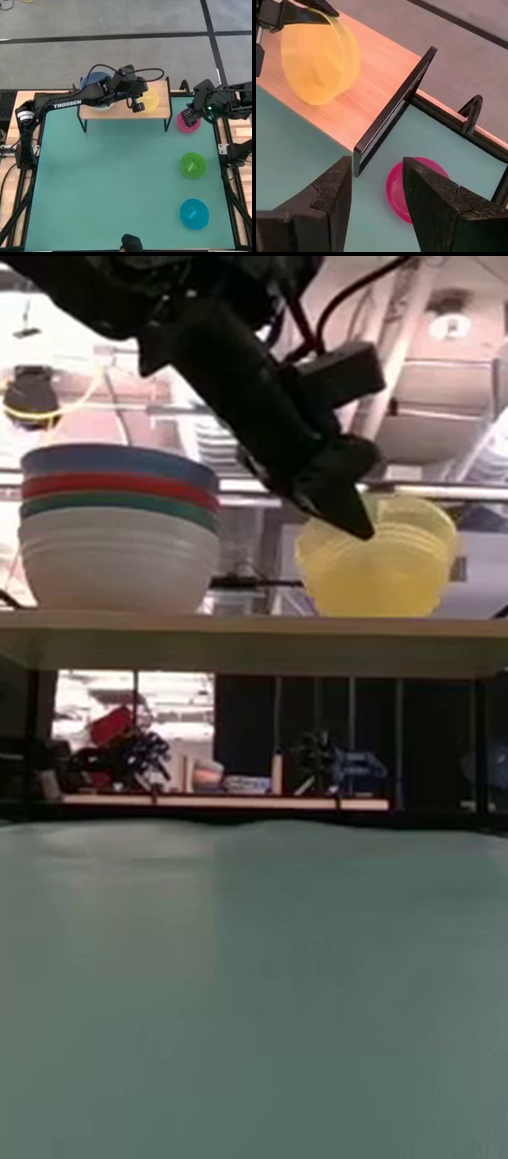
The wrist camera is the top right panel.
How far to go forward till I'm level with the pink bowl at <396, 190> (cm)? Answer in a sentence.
Along the gripper's pointing direction, the pink bowl at <396, 190> lies ahead of the fingertips by 26.8 cm.
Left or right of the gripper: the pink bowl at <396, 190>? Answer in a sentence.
Measured against the claw, the pink bowl at <396, 190> lies right.
